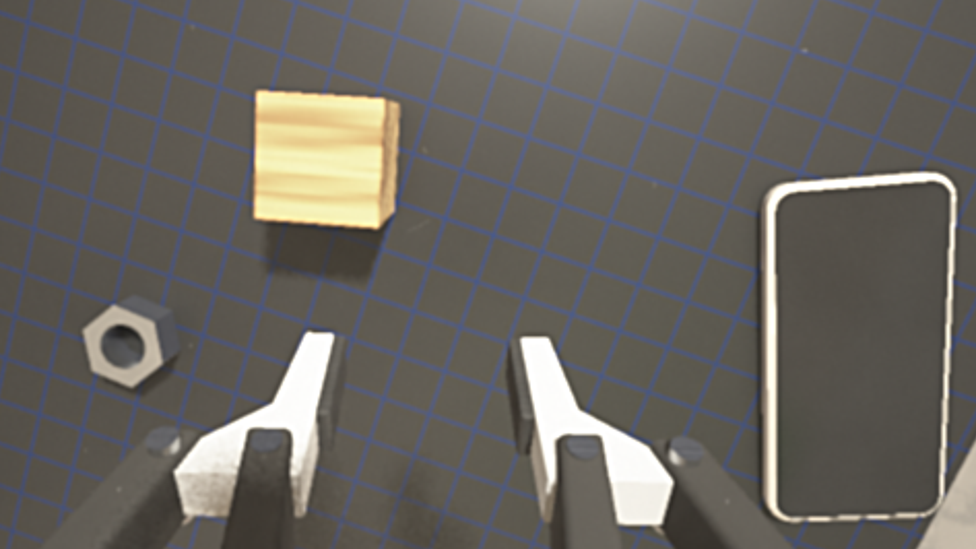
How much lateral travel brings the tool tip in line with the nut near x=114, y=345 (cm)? 14.1 cm to the left.
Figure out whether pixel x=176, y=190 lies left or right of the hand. Left.
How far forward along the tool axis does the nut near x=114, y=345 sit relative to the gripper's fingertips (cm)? Around 12.7 cm.
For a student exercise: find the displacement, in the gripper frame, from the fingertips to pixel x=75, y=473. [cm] 17.0 cm to the left, 16.5 cm down and 11.5 cm forward.
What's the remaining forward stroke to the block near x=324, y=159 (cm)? Around 11.1 cm.
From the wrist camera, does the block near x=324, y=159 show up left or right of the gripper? Left.
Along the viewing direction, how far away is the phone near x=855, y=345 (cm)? Around 25.4 cm.
